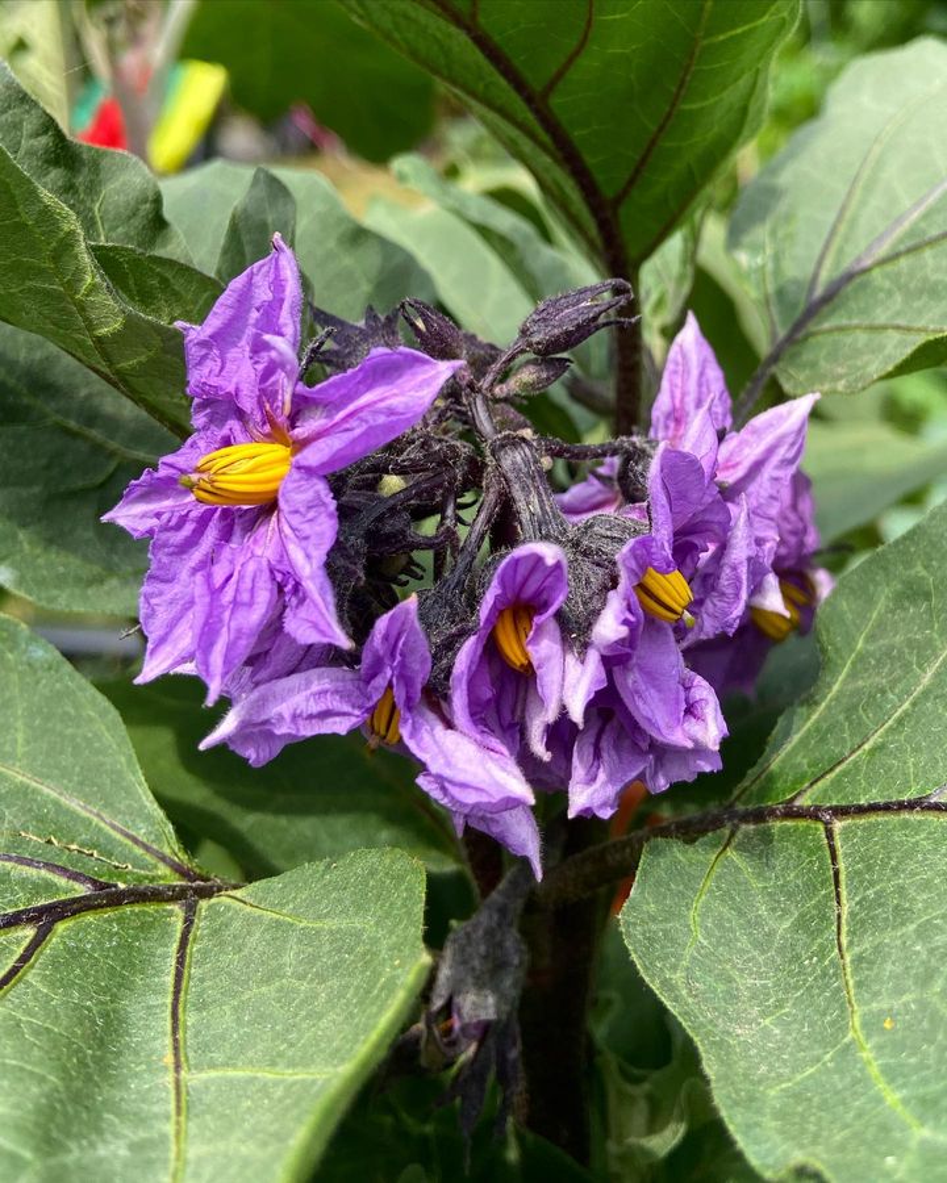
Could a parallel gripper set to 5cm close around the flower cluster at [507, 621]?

no

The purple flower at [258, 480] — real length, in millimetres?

~48mm

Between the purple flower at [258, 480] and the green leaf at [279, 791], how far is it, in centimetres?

~8.4cm

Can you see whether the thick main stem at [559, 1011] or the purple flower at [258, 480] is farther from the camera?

the thick main stem

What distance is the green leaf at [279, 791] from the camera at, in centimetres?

~29.4cm

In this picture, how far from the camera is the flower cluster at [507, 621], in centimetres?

~22.4cm

